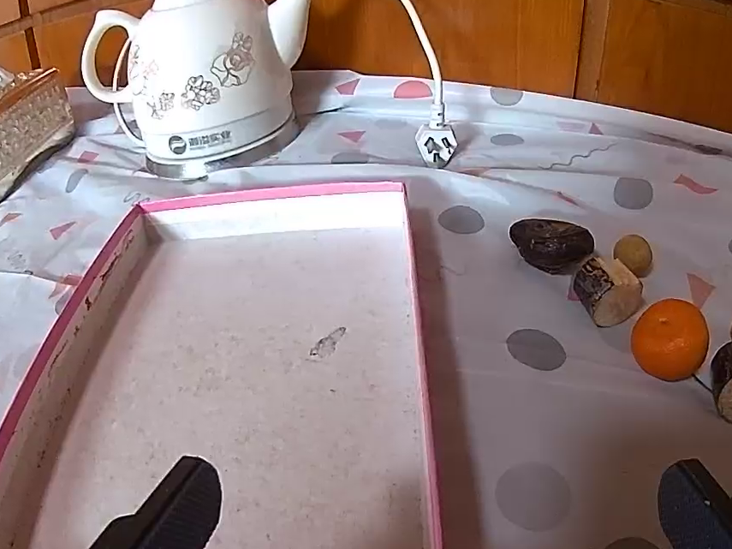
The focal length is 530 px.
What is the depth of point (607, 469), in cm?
20.6
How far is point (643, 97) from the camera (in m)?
0.473
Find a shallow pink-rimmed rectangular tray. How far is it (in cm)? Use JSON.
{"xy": [245, 331], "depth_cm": 25.9}
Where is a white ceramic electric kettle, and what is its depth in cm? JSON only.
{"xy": [211, 53], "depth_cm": 35.1}
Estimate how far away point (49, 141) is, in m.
0.463
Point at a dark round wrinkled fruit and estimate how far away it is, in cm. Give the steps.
Pixel: (554, 247)
Edges: (513, 242), (593, 250)
Size in pixels = sqrt((593 - 513)**2 + (250 - 242)**2) = 80 px
Physical size ~ 4.7 cm
Distance from the camera = focal length * physical size / size in pixels = 530 * 4.7 / 80 = 31.1 cm
